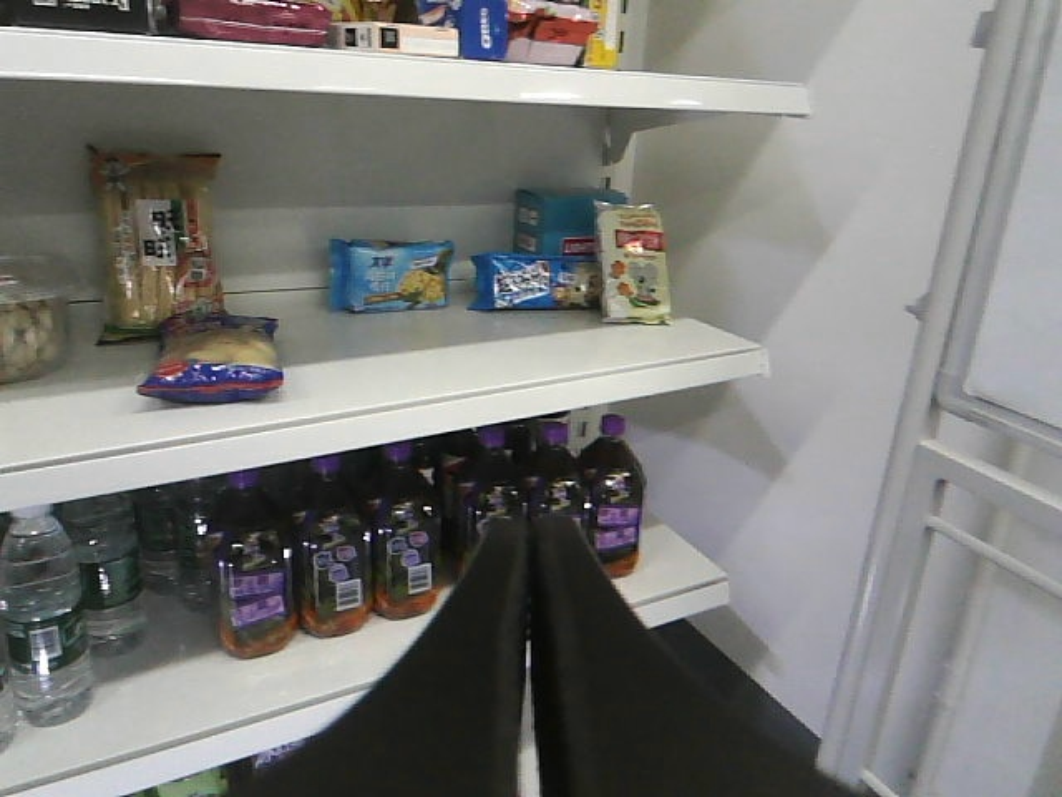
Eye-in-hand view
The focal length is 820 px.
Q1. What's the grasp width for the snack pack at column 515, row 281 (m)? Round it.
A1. Around 0.07 m.

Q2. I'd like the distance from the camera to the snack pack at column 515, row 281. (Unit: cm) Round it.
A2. Around 105 cm.

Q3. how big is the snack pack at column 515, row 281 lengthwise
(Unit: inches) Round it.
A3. Around 7 in.

